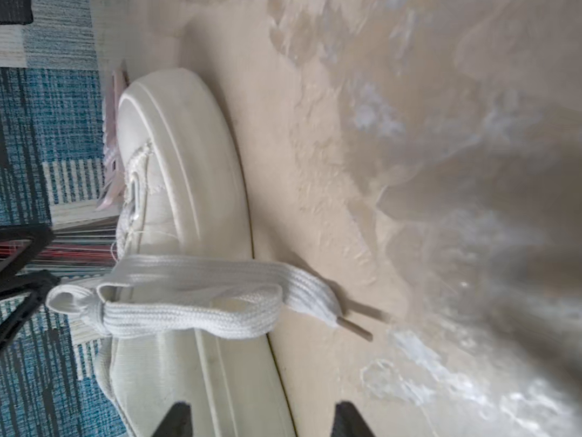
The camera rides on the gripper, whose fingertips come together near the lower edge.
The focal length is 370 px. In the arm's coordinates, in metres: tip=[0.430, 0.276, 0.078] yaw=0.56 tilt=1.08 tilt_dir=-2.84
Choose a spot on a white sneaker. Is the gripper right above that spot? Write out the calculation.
White sneaker: pixel (187, 294)
Spot straight below the gripper: (406, 359)
Gap right in the image ~ -0.086 m
Gap up in the image ~ -0.002 m
Image right, in the arm's axes = (cos(yaw), sin(yaw)) = (cos(0.56), sin(0.56)) = (0.847, 0.531)
Image up, in the arm's axes = (-sin(yaw), cos(yaw)) = (-0.531, 0.847)
Move = gap right * image right + gap up * image up = -0.086 * (0.847, 0.531) + (-0.002) * (-0.531, 0.847) = (-0.072, -0.047) m
Target = tip + move = (0.430, 0.276) + (-0.072, -0.047) = (0.358, 0.229) m
Length of the move = sqrt((-0.072)**2 + (-0.047)**2) = 0.086 m
Lined up (within 0.02 m)? 0.086 >= 0.02, so no
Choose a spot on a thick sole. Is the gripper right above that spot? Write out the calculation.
Thick sole: pixel (168, 98)
Spot straight below the gripper: (406, 359)
Gap right in the image ~ -0.132 m
Gap up in the image ~ 0.084 m
Image right, in the arm's axes = (cos(yaw), sin(yaw)) = (cos(0.56), sin(0.56)) = (0.847, 0.531)
Image up, in the arm's axes = (-sin(yaw), cos(yaw)) = (-0.531, 0.847)
Move = gap right * image right + gap up * image up = -0.132 * (0.847, 0.531) + 0.084 * (-0.531, 0.847) = (-0.156, 0.001) m
Target = tip + move = (0.430, 0.276) + (-0.156, 0.001) = (0.274, 0.277) m
Length of the move = sqrt((-0.156)**2 + 0.001**2) = 0.156 m
Lined up (within 0.02 m)? 0.156 >= 0.02, so no
